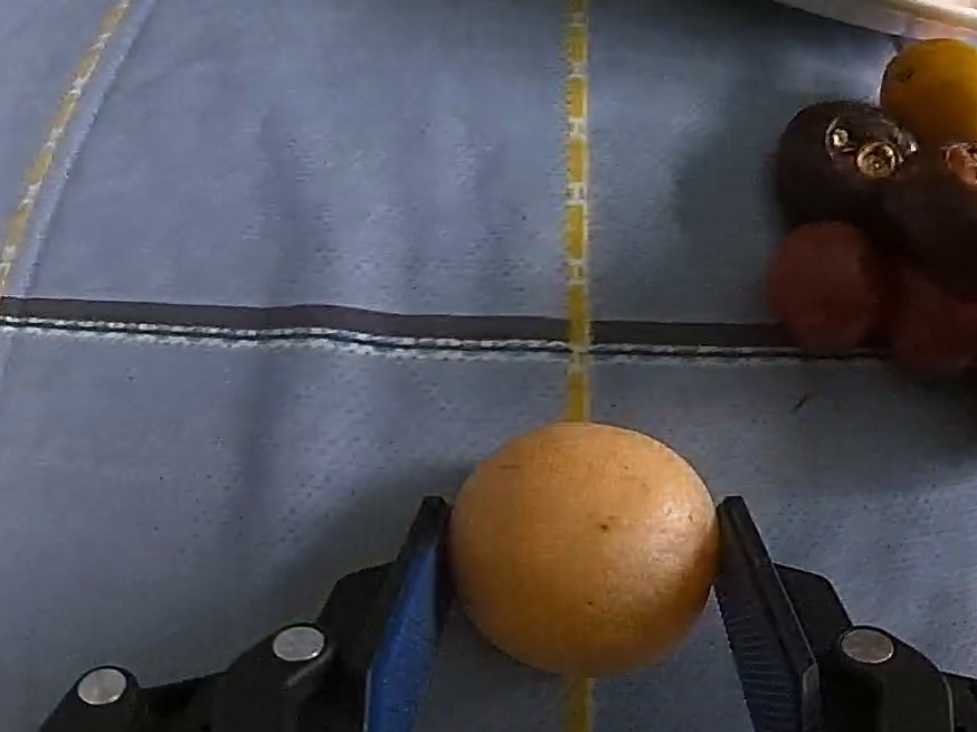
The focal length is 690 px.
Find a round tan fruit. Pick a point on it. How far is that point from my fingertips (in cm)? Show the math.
Where the fingertips would meet: pixel (585, 518), depth ≈ 13.1 cm
Round tan fruit: pixel (585, 534), depth ≈ 9.6 cm
Forward = object depth - fingertip depth = 9.6 - 13.1 = -3.5 cm
Right of the fingertips ≈ 0.0 cm
Down from the fingertips ≈ -0.7 cm
Total distance = sqrt(forward^2 + right^2 + down^2) = sqrt((-3.5)^2 + 0.0^2 + (-0.7)^2) = 3.6 cm
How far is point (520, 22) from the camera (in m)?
0.18
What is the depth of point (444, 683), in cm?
11.5
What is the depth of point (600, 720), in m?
0.12
